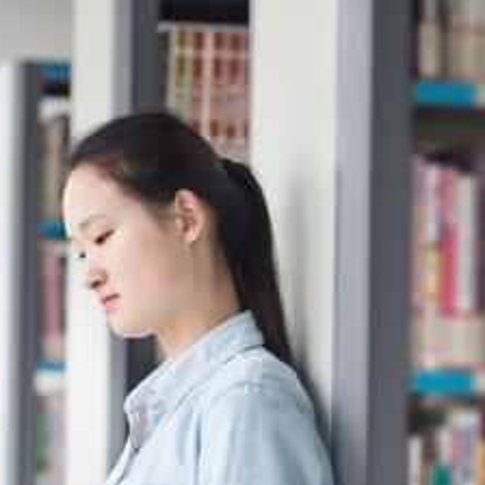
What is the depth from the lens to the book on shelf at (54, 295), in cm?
479.3
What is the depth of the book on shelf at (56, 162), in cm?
461.7
